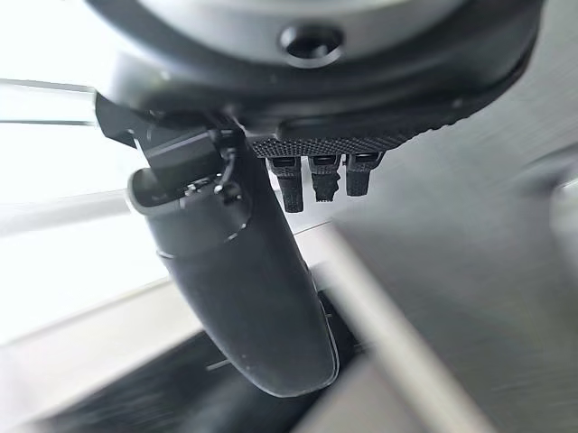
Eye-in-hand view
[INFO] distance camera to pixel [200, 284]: 2.5 inches
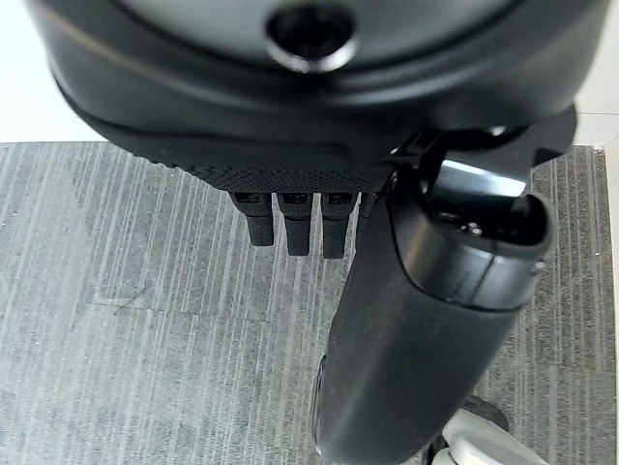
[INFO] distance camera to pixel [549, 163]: 21.2 inches
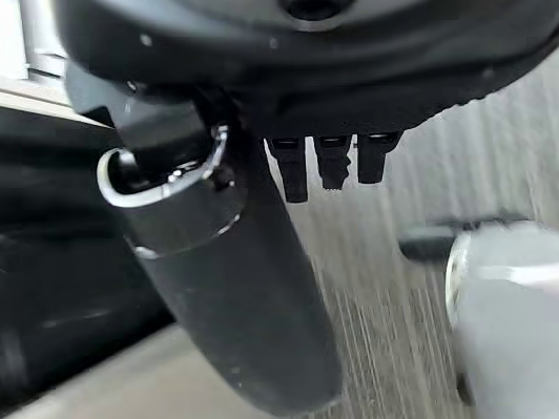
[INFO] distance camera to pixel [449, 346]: 21.2 inches
